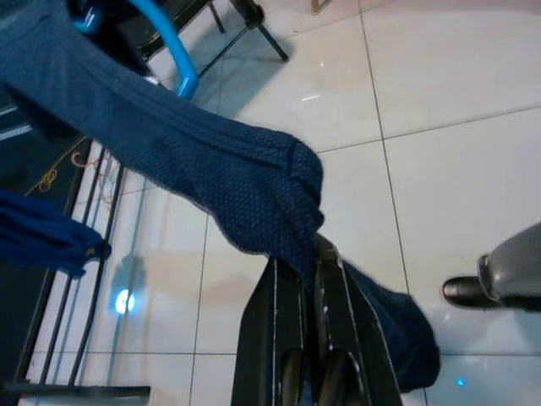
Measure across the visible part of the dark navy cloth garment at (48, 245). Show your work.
Physical span ≈ 13.9 cm
Edges: (44, 265), (57, 212)
Span in pixels = √((57 - 44)² + (265 - 212)²) = 55 px
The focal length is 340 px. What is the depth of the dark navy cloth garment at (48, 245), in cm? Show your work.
Distance = focal length × physical span / span in pixels = 340 × 13.9 / 55 = 85.9 cm
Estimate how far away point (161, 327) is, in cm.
93.5
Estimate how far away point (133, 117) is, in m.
0.11
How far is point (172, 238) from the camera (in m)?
1.04
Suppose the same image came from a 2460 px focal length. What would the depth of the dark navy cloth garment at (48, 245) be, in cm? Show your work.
Distance = focal length × physical span / span in pixels = 2460 × 13.9 / 55 = 621.7 cm
